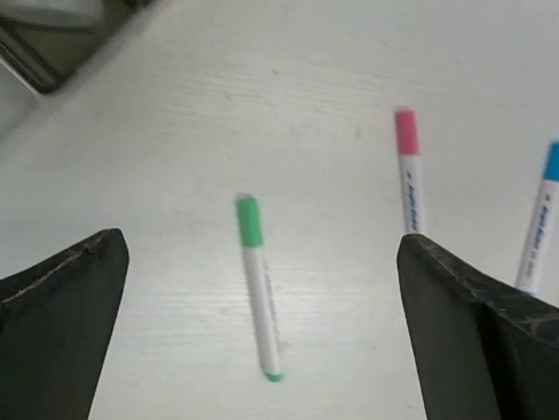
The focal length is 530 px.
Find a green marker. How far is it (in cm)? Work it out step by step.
Location: (245, 205)
Edge pixels: (245, 195), (274, 381)
Apparent span = √((274 - 245)² + (381 - 195)²) = 188 px
Actual span ≈ 12.8 cm
Distance = focal length · actual span / apparent span = 530 · 12.8 / 188 = 36.1 cm
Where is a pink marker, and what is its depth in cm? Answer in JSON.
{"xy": [405, 118], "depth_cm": 35.9}
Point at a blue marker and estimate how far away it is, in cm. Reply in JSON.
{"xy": [536, 245], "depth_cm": 39.5}
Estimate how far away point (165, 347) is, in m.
0.332
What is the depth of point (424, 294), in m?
0.121
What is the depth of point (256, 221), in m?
0.335
